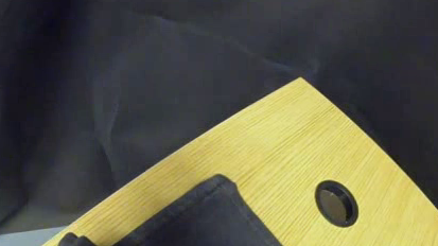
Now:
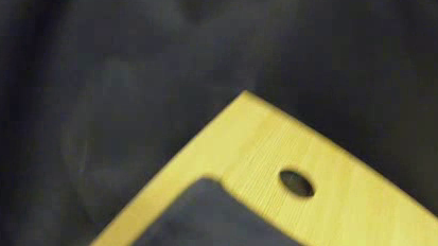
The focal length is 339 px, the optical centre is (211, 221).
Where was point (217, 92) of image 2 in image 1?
[274, 70]
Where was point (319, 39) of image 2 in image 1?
[400, 28]
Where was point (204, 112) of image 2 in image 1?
[253, 92]
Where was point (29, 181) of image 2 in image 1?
[54, 135]
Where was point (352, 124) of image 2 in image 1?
[420, 138]
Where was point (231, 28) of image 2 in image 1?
out of view
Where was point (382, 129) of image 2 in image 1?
out of view
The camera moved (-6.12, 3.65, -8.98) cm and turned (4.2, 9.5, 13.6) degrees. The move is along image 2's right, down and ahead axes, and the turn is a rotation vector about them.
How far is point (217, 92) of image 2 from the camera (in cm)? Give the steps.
In image 1: (274, 70)
Lens distortion: too large to triangulate
Depth by eye ≈ 61.2 cm
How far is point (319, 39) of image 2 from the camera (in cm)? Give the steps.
In image 1: (400, 28)
Lens distortion: too large to triangulate
Depth by eye ≈ 46.7 cm
